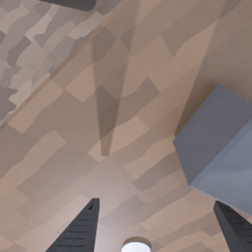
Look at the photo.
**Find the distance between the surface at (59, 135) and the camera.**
10.8 centimetres

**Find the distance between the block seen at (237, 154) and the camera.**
7.0 centimetres

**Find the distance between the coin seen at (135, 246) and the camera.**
14.4 centimetres

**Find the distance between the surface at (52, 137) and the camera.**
10.9 centimetres

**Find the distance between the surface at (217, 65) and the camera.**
9.1 centimetres

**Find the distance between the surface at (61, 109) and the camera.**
10.2 centimetres

